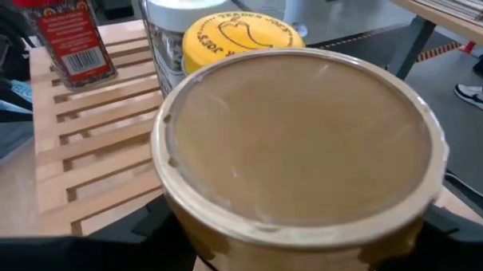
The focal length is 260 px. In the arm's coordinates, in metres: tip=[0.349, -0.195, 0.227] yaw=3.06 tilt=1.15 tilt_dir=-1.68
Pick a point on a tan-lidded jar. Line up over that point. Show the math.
Tan-lidded jar: at (300, 151)
Going straight down, the gripper lands at: (280, 187)
Error right in the image ≈ 0.001 m
Error up in the image ≈ -0.011 m (measured parallel to the ground, though from here the point appears above the landing spot)
Image right, in the arm's axes = (cos(yaw), sin(yaw)) = (cos(3.06), sin(3.06)) = (-0.997, 0.082)
Image up, in the arm's axes = (-sin(yaw), cos(yaw)) = (-0.082, -0.997)
Move = error right * image right + error up * image up = 0.001 * (-0.997, 0.082) + (-0.011) * (-0.082, -0.997) = (0.000, 0.011) m
Target = tip + move = (0.349, -0.195) + (0.000, 0.011) = (0.349, -0.184) m
Length of the move = sqrt(0.000^2 + 0.011^2) = 0.011 m
Lined up to begin with (within 0.02 m)? 0.011 < 0.02, so yes
